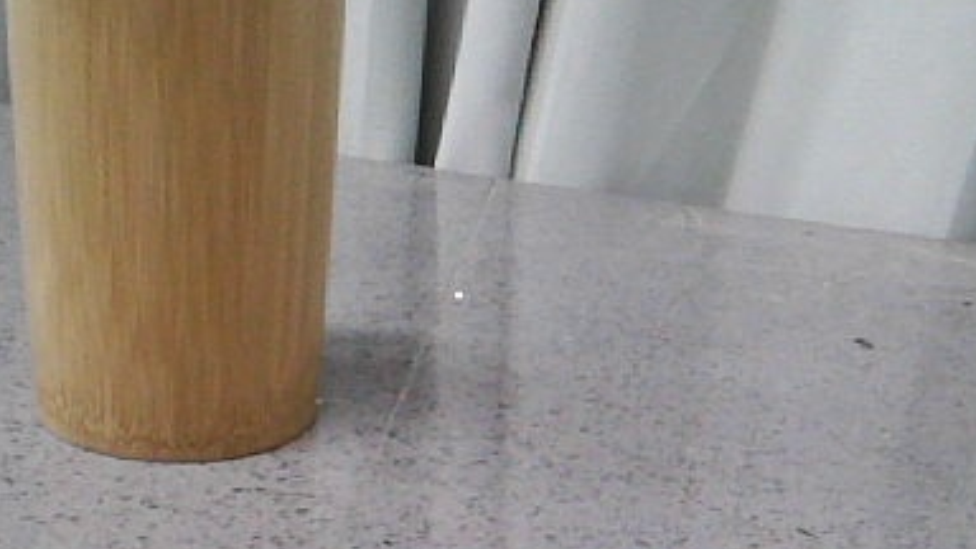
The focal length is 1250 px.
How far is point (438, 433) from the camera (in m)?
0.372
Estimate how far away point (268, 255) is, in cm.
32.0
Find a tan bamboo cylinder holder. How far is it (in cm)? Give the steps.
Position in the image: (176, 57)
Endpoints: (19, 189), (331, 189)
Size in the image = 331 - 19 = 312 px
Real size ~ 7.7 cm
Distance = focal length * real size / size in the image = 1250 * 7.7 / 312 = 30.8 cm
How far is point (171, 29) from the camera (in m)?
0.285
